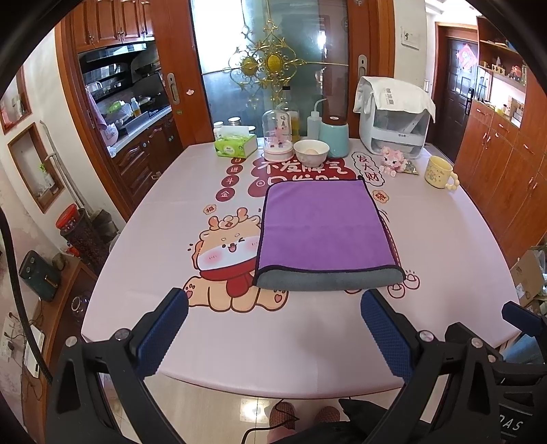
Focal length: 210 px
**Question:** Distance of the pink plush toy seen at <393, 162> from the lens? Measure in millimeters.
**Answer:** 578 millimeters

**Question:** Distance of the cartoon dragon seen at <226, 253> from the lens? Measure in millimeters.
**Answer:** 447 millimeters

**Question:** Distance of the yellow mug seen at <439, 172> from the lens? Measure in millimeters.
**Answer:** 506 millimeters

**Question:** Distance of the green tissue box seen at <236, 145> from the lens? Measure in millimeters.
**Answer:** 694 millimeters

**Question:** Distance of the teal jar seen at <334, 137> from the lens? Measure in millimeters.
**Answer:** 625 millimeters

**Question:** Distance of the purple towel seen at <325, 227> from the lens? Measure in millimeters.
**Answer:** 469 millimeters

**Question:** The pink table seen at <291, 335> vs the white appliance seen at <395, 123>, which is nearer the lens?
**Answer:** the pink table

